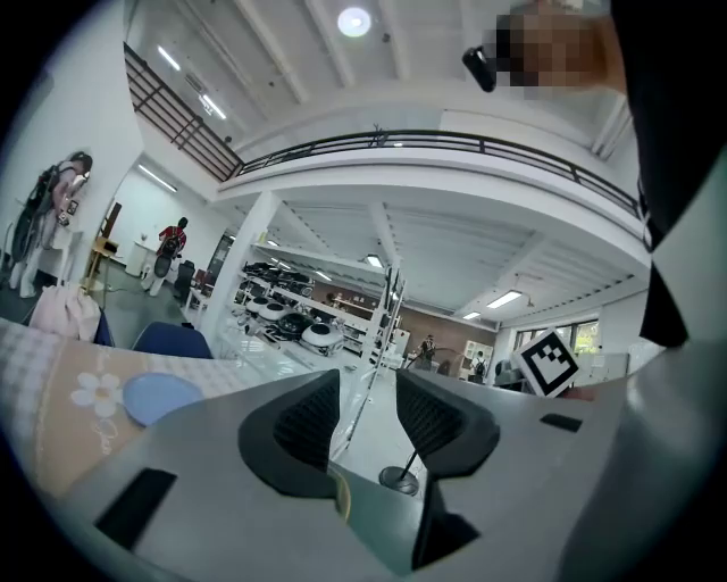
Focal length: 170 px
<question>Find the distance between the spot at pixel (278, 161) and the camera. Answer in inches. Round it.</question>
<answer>~112 inches</answer>
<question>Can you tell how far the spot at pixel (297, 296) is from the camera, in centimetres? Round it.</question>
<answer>~149 centimetres</answer>
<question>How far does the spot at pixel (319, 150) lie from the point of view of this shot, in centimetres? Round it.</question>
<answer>~249 centimetres</answer>
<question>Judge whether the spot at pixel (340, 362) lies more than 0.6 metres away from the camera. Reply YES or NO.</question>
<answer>YES</answer>
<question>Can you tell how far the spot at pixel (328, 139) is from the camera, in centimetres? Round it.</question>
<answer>~241 centimetres</answer>
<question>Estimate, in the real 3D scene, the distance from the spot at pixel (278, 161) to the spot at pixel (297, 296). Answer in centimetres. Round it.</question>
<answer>~324 centimetres</answer>
